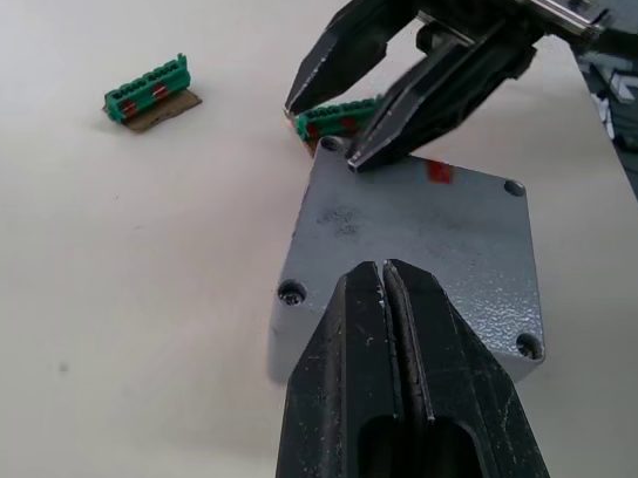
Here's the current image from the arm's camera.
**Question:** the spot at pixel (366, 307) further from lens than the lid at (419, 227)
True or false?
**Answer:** false

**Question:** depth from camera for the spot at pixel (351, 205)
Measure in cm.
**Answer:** ~13.8 cm

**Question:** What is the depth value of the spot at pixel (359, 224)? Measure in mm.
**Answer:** ~136 mm

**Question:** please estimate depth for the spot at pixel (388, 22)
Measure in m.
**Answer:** ~0.176 m

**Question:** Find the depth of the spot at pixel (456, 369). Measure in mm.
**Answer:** ~61 mm

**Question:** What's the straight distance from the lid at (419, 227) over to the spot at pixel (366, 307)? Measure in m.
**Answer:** ~0.069 m

